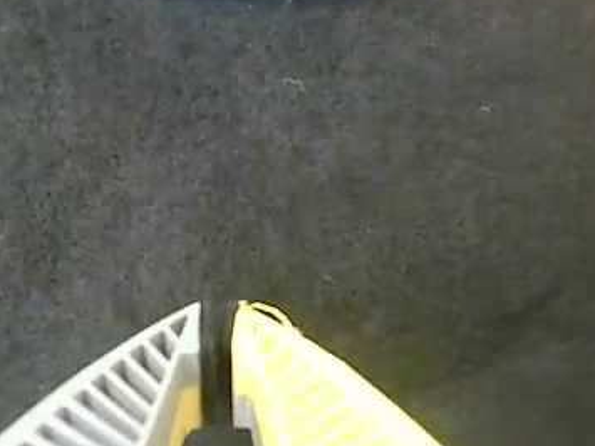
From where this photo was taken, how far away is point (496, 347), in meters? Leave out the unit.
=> 0.131
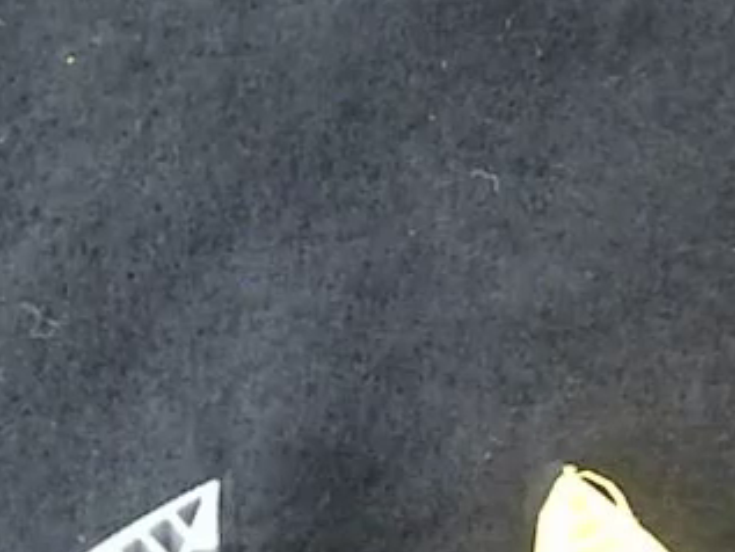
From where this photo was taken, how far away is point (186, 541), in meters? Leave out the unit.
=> 0.106
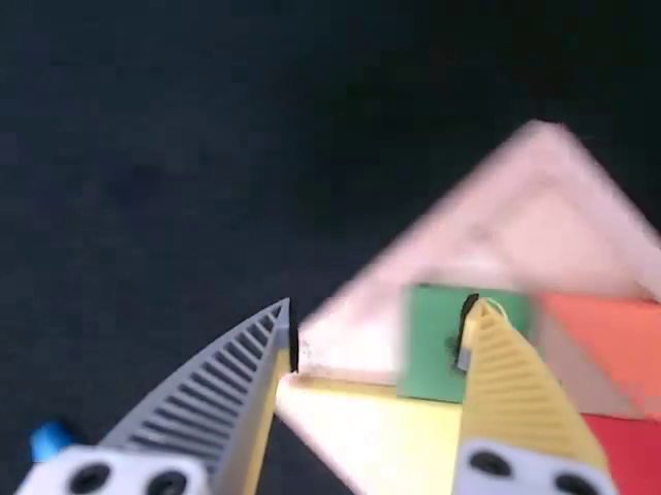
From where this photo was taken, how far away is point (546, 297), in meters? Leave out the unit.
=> 0.133
